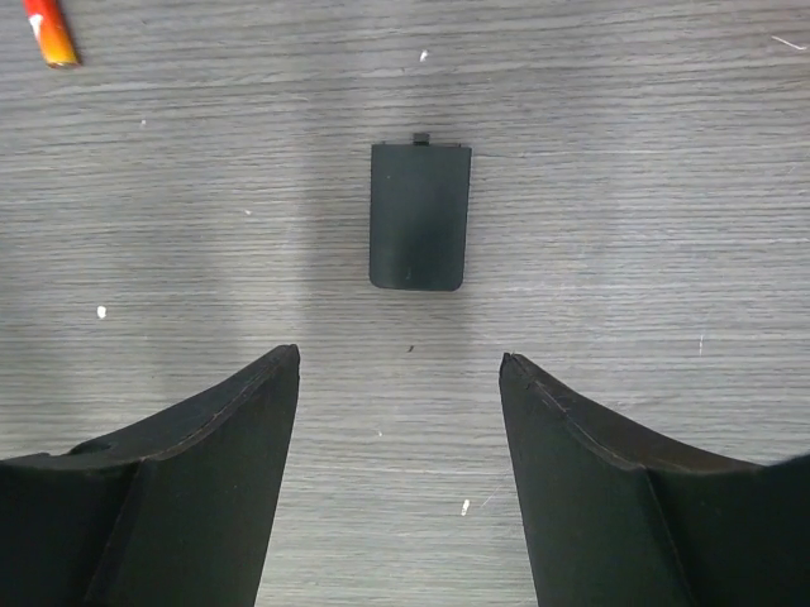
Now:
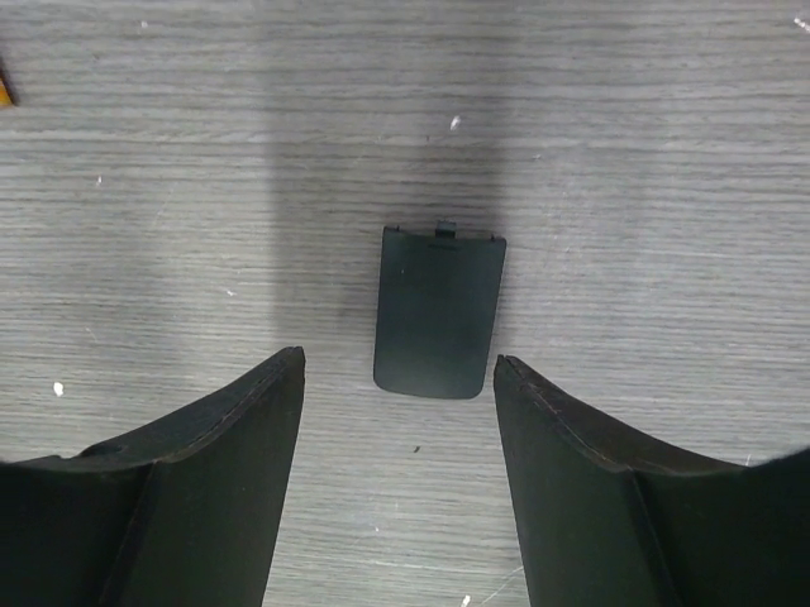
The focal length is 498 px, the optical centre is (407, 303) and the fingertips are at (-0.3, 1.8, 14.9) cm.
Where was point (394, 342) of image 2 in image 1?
[385, 245]
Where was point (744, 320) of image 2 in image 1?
[676, 207]
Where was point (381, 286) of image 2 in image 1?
[372, 196]
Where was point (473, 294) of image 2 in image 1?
[448, 195]
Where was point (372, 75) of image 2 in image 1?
[357, 22]
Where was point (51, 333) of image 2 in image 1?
[98, 259]
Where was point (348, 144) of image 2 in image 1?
[340, 79]
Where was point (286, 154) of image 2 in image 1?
[292, 90]
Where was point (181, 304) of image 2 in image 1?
[207, 225]
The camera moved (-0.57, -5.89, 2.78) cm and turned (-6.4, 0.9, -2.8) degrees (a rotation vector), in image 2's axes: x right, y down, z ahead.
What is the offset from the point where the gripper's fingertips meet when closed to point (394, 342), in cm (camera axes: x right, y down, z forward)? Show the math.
In image 1: (385, 245)
Lens distortion: small
With the camera's turn undone = (385, 245) rotated by (6.4, -0.9, 2.8) degrees = (381, 186)
Parallax in y = 186 - 342 = -156 px
Pixels from centre = 186 - 303 = -117 px
Depth = (focal length * move down - pixels from centre * move ahead) / parallax = (498 * (-5.89) - (-117) * 2.78) / (-156) = (-2933.22 - (-325.26)) / (-156) = -2607.96 / (-156) = 16.7 cm
Right of the camera = (x - centre x) * depth / focal length = (394 - 407) * 16.7 / 498 = -0.4 cm
Down from the camera = (y - centre y) * depth / focal length = (342 - 303) * 16.7 / 498 = 1.3 cm
From the fingertips = (right, down, depth) - fingertips = (-0.4, 1.3, 16.7) - (-0.3, 1.8, 14.9) = (-0.1, -0.5, 1.8) cm
Would the fingertips close on that exact spot? maybe
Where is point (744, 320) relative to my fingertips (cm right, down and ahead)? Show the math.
In image 1: (676, 207)
Lens distortion: small
With the camera's turn undone = (676, 207) rotated by (6.4, -0.9, 2.8) degrees = (679, 162)
Parallax in y = 162 - 320 = -158 px
Pixels from centre = 162 - 303 = -141 px
Depth = (focal length * move down - pixels from centre * move ahead) / parallax = (498 * (-5.89) - (-141) * 2.78) / (-158) = (-2933.22 - (-391.98)) / (-158) = -2541.24 / (-158) = 16.1 cm
Right of the camera: about 11.1 cm
Down from the camera: about 0.6 cm
From the fingertips = (right, down, depth) - fingertips = (11.1, 0.6, 16.1) - (-0.3, 1.8, 14.9) = (11.4, -1.2, 1.2) cm
Would the fingertips close on that exact spot? no
